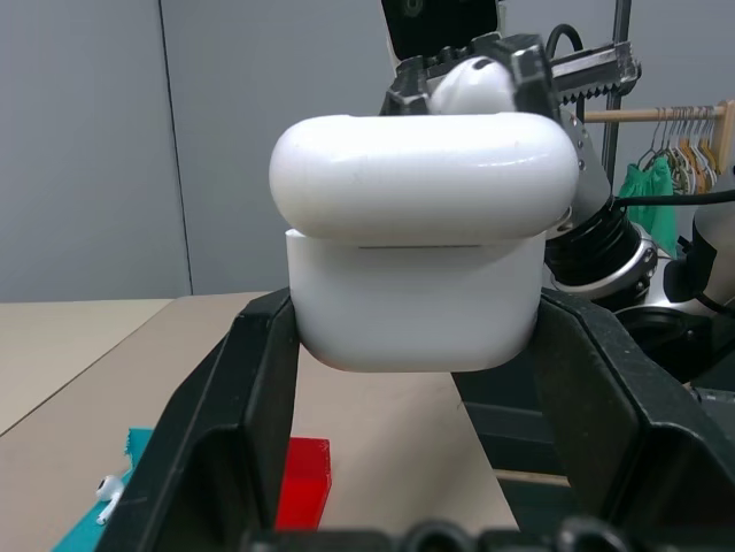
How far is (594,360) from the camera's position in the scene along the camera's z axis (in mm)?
68

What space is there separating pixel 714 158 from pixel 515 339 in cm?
93.2

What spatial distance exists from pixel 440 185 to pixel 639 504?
0.054m

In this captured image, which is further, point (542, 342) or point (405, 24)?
point (405, 24)

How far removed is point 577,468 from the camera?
0.234 feet

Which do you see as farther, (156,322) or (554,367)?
(156,322)

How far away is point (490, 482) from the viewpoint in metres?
0.296

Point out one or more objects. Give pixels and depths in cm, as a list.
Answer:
- small glossy white rounded case [422, 248]: 8.3 cm

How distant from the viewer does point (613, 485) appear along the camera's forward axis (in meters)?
0.063

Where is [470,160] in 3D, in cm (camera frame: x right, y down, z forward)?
(1.6, -1.8, 7.0)

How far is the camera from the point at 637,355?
67 millimetres

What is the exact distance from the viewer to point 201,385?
0.216ft

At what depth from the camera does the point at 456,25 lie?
17.0 centimetres

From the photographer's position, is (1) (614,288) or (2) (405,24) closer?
(2) (405,24)

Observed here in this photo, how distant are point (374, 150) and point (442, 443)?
12.35 inches

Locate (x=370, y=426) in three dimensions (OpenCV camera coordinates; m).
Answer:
(0.000, 0.122, 0.368)

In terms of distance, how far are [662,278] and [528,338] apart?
24.0cm

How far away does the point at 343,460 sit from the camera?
0.325 meters
